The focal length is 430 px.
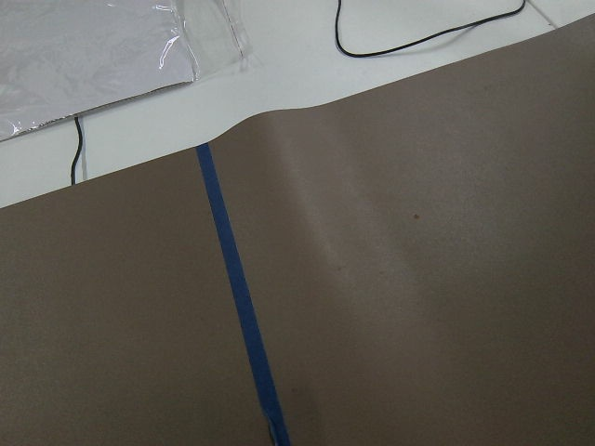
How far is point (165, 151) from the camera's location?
46.9 centimetres

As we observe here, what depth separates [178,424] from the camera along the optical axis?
23.3 centimetres

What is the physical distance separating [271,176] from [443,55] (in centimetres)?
31.0

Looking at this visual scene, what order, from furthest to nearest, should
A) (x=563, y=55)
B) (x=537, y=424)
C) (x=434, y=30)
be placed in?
(x=434, y=30) > (x=563, y=55) > (x=537, y=424)

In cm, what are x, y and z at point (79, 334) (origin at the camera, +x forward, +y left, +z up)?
(26.6, 13.4, -6.7)

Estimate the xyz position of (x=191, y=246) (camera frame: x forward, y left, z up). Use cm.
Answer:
(28.6, 7.0, -1.4)

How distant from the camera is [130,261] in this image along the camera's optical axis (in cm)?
28.6

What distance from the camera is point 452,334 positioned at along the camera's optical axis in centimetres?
24.0

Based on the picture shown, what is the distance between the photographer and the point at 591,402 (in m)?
0.22

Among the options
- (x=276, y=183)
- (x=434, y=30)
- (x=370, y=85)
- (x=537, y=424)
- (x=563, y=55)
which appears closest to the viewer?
(x=537, y=424)

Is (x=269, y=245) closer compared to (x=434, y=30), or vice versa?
(x=269, y=245)

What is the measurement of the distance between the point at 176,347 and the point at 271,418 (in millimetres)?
70

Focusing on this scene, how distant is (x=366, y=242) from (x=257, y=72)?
32.1cm

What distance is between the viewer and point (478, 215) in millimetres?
273

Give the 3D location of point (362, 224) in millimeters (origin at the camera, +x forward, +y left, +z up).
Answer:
(279, -41, 1)

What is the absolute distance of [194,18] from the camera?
0.57m

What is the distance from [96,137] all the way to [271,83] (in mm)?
208

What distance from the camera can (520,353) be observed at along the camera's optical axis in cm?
23.1

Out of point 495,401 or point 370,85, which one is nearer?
point 495,401

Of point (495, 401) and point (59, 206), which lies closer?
point (495, 401)

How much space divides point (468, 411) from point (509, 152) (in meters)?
0.17

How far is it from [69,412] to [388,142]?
0.26m

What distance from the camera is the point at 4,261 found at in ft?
0.98
